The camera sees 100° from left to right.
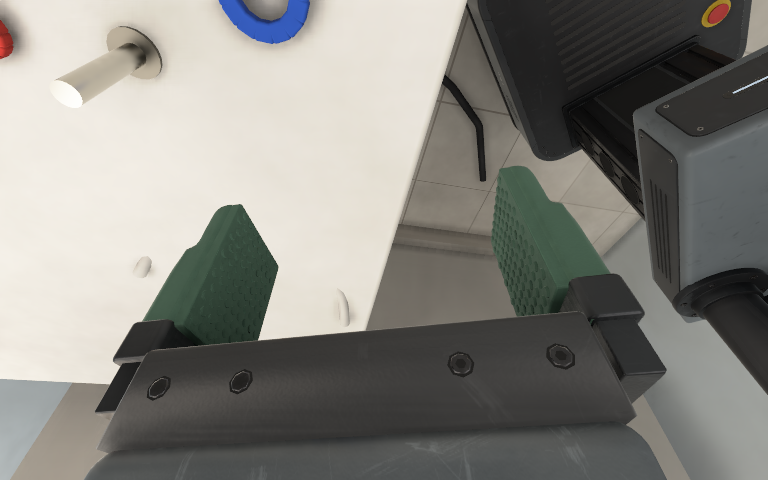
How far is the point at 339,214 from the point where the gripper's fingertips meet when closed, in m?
0.242

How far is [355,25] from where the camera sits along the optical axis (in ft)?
0.780

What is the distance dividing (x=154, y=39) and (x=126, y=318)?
453 mm

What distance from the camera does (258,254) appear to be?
0.131 metres

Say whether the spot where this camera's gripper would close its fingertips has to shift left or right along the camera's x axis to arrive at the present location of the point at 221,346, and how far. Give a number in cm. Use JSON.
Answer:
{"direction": "left", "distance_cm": 3.2}

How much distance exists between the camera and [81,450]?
70.9 centimetres

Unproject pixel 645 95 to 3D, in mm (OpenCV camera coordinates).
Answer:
(541, -299, 670)

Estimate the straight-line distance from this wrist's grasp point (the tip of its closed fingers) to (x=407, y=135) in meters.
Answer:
0.194

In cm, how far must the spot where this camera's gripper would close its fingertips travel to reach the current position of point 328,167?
20.9

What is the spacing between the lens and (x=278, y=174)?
1.076ft

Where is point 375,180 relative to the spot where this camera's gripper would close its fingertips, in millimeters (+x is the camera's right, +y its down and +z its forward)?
(-5, -55, 204)

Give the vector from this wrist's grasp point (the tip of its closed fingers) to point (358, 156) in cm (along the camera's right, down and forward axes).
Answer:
(-2.1, -7.5, 18.4)

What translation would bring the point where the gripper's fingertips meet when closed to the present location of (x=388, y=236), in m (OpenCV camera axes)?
(0.010, 0.002, 0.263)

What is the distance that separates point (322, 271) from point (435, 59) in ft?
0.948

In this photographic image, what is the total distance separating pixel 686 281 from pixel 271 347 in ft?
1.553

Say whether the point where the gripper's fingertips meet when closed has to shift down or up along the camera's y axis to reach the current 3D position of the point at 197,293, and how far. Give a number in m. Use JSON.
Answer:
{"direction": "down", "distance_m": 0.022}

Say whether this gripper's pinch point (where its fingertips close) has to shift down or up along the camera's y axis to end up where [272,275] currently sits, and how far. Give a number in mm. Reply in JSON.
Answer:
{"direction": "down", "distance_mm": 22}

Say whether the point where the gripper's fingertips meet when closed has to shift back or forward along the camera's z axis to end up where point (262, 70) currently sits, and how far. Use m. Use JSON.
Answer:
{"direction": "forward", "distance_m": 0.127}

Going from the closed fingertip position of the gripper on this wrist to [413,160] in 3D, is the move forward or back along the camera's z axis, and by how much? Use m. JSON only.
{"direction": "forward", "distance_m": 0.189}

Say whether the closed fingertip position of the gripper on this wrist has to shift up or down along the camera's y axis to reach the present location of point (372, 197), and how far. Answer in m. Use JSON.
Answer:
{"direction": "up", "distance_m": 0.040}
